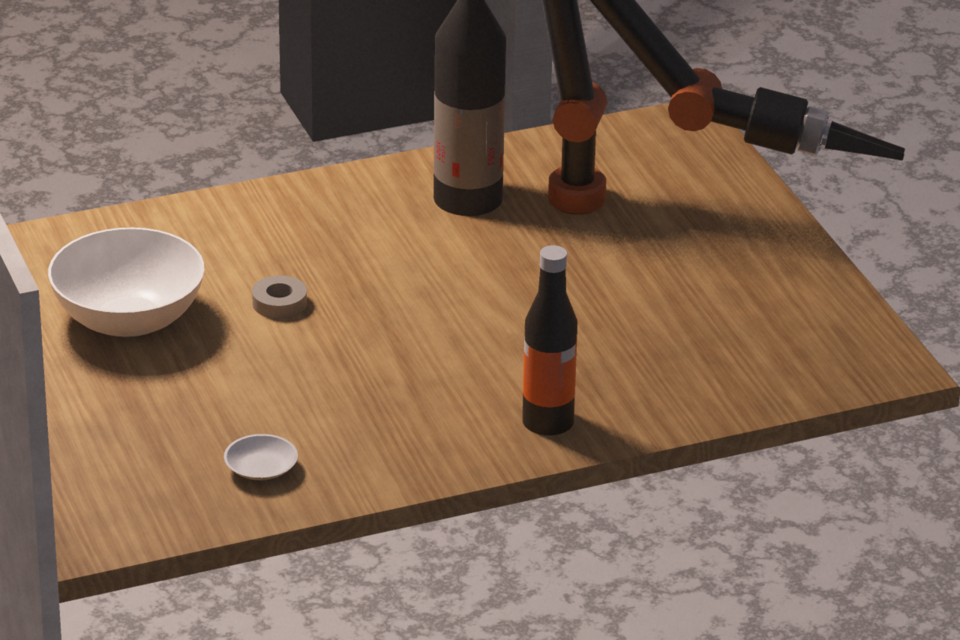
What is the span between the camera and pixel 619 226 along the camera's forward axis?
4434 millimetres

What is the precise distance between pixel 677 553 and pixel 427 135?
129.2 centimetres

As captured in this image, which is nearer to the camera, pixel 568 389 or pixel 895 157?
pixel 568 389

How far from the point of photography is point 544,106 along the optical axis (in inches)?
245.90

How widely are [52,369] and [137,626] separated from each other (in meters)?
1.141

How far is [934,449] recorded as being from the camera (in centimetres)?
562.8

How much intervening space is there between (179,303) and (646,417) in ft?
1.863

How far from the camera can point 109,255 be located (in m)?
4.291

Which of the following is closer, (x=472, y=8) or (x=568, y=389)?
(x=568, y=389)

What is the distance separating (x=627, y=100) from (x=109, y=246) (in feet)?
7.772

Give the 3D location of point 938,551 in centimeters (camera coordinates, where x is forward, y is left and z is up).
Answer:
(540.7, -70.2, -35.4)

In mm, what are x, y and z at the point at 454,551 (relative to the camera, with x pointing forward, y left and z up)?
(5387, 39, -354)

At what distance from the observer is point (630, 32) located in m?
4.297

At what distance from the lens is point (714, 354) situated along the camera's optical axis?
13.785 ft

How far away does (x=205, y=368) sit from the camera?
416.2 centimetres

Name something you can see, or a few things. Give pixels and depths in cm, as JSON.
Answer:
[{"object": "bowl", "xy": [127, 279], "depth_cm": 429.1}]

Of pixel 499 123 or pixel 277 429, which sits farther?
pixel 499 123

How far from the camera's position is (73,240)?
167.79 inches
